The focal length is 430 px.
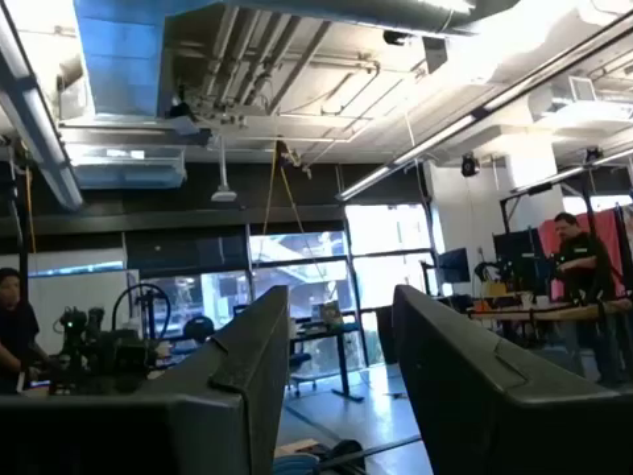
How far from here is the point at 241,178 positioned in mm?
4410

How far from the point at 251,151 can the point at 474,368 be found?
4243mm

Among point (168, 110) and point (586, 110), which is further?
point (586, 110)

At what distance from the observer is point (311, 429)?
2572 millimetres

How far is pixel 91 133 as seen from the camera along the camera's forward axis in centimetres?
315.6

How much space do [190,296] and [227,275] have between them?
0.39 m

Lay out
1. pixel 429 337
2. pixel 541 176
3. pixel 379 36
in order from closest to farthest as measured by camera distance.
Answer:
1. pixel 429 337
2. pixel 379 36
3. pixel 541 176

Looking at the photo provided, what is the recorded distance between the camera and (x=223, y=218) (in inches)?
166.34

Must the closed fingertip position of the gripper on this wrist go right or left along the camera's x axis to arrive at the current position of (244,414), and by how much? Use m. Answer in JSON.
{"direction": "left", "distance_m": 0.019}

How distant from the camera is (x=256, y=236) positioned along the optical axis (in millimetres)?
4289

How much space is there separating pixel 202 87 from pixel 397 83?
4.962 ft

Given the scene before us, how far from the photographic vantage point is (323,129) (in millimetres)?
3921

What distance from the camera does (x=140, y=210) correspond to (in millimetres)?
3967

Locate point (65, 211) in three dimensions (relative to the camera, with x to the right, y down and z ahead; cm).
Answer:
(-220.5, -22.6, 371.5)

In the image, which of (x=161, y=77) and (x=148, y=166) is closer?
(x=161, y=77)

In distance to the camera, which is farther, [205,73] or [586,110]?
[586,110]

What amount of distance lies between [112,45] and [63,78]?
2.860ft

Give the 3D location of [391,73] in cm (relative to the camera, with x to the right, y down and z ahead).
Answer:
(56.6, -124.9, 326.2)

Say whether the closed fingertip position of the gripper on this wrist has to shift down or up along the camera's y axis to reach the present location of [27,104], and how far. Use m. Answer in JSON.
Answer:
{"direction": "up", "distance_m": 0.750}

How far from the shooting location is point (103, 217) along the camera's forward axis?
3.83 meters

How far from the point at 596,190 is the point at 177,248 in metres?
4.23

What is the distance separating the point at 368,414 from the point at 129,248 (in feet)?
8.33

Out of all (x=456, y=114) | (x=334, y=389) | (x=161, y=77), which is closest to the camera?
(x=161, y=77)

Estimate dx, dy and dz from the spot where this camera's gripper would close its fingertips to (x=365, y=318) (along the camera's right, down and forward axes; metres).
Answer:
(0.475, 0.778, 4.113)

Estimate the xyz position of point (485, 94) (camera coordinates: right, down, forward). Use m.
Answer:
(1.448, -1.223, 3.665)

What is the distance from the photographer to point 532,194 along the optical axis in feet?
14.70

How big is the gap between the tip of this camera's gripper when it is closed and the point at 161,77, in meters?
2.88
